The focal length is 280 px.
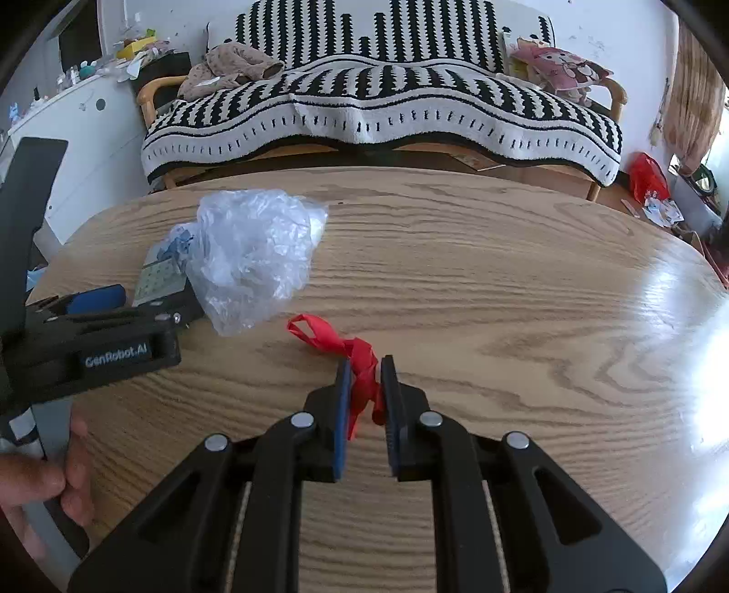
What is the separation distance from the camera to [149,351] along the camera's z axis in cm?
8.6

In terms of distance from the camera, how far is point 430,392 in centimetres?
12.5

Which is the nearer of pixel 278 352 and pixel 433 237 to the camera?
pixel 278 352

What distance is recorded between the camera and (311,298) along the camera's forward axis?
0.163 m

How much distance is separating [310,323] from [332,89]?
702mm

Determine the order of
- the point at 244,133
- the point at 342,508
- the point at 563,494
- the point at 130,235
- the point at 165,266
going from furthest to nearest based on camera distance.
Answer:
the point at 244,133 → the point at 130,235 → the point at 165,266 → the point at 342,508 → the point at 563,494

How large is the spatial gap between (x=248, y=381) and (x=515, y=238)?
207mm

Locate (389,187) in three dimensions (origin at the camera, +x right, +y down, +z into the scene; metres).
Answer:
(0.021, -0.098, 0.235)

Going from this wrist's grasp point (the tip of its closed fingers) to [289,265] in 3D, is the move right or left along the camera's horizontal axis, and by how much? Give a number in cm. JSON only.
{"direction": "left", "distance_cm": 3.9}

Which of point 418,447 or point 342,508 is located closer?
point 418,447

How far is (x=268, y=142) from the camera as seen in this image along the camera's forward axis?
0.664 m

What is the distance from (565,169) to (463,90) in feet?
1.356

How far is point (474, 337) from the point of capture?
0.467 feet

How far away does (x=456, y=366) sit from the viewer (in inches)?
5.22

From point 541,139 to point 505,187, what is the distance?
1.948 ft

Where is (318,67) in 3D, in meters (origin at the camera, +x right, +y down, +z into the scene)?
(-0.190, -0.915, 0.814)

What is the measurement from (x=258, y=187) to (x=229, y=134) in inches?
23.61

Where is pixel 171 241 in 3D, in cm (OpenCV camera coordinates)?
(-12.4, -3.6, 14.3)

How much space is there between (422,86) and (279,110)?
380mm

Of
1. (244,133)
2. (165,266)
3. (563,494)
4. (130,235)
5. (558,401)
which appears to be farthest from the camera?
(244,133)

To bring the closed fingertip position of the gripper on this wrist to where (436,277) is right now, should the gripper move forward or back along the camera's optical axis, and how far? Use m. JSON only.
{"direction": "forward", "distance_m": 0.039}

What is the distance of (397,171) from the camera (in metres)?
0.252

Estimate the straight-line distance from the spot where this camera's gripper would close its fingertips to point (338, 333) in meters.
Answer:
0.031

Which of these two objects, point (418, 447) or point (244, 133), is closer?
point (418, 447)

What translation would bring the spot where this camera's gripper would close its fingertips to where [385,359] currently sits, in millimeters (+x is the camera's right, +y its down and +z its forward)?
(7, -11, -14)

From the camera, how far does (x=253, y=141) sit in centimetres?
65.9

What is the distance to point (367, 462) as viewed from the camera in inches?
4.21
